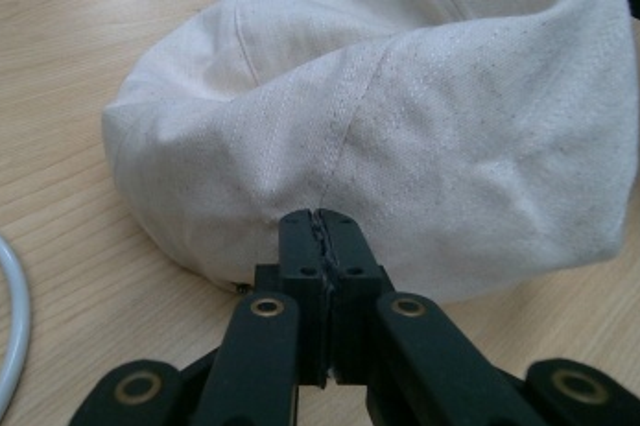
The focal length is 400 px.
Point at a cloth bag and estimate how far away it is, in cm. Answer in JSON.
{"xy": [426, 115], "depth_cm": 10.3}
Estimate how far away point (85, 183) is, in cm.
17.9
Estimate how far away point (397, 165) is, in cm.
9.8
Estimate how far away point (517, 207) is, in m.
0.112
